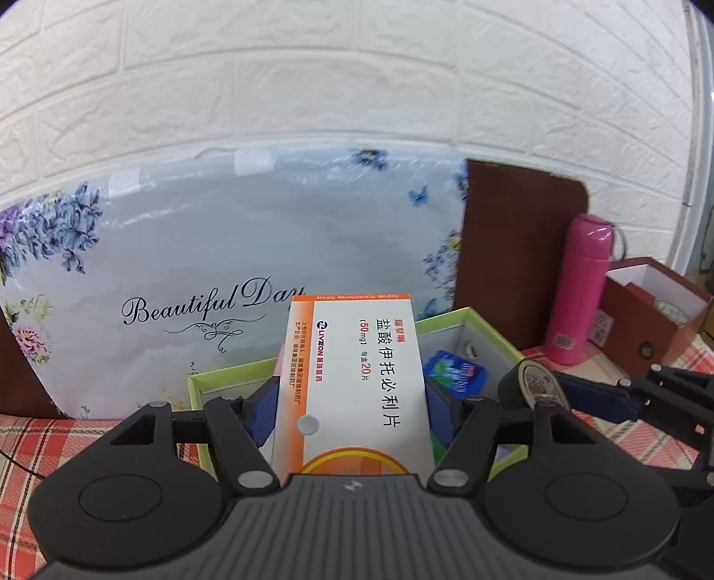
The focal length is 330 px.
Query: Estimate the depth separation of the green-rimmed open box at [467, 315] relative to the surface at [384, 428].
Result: About 8.4 inches
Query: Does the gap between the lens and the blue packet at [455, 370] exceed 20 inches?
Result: No
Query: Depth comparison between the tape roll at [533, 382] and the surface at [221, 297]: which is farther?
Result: The surface at [221, 297]
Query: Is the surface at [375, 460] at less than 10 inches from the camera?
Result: Yes
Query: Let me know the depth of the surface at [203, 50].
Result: About 7.3 inches
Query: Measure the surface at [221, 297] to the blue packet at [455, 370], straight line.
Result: About 8.5 inches
